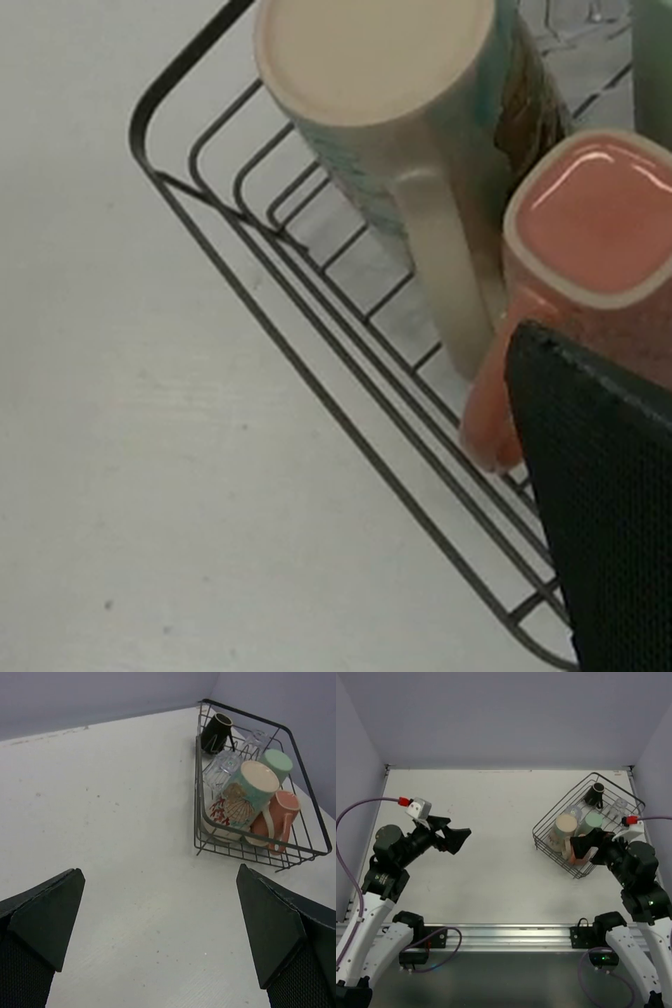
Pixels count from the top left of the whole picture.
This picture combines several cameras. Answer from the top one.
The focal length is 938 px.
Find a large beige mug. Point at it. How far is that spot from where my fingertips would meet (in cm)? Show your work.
Where the fingertips would meet: pixel (228, 322), depth ≈ 14.9 cm
Large beige mug: pixel (385, 41), depth ≈ 26.4 cm
Ahead = object depth - fingertip depth = 26.4 - 14.9 = 11.5 cm
Right of the fingertips ≈ 4.3 cm
Down from the fingertips ≈ -6.5 cm
Distance = sqrt(ahead^2 + right^2 + down^2) = sqrt(11.5^2 + 4.3^2 + (-6.5)^2) = 13.9 cm
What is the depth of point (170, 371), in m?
0.447
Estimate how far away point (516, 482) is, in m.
0.357
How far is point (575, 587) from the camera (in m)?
0.117
